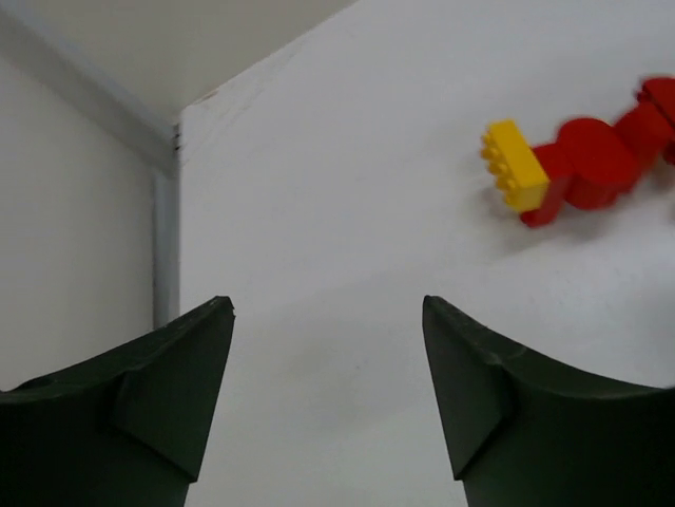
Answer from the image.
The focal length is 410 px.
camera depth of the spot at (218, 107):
597 mm
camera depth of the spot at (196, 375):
111 mm
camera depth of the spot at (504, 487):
77 mm
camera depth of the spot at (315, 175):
458 mm
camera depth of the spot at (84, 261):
496 mm
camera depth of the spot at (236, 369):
403 mm
